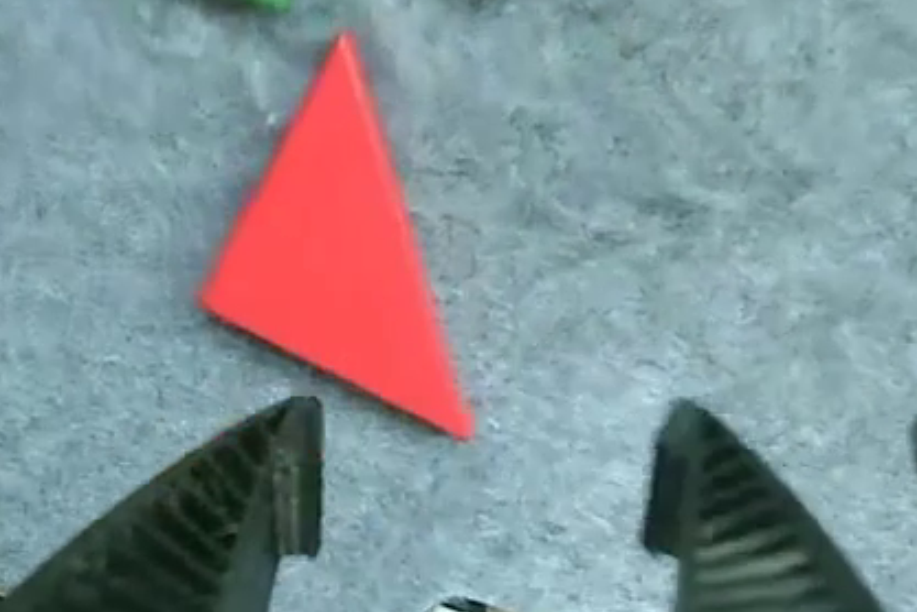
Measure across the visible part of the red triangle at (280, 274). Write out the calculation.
Real size ≈ 4.8 cm
Opposite edges: (203, 299), (411, 234)
Apparent size = √((411 − 203)² + (299 − 234)²) = 218 px
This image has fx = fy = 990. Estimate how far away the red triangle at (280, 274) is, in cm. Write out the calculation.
Distance from the camera = focal length × real size ÷ apparent size = 990 × 4.8 ÷ 218 = 21.8 cm
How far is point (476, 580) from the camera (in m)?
0.238
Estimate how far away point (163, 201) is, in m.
0.214
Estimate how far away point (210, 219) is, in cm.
21.5
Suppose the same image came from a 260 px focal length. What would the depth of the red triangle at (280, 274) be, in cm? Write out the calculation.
Distance from the camera = focal length × real size ÷ apparent size = 260 × 4.8 ÷ 218 = 5.7 cm
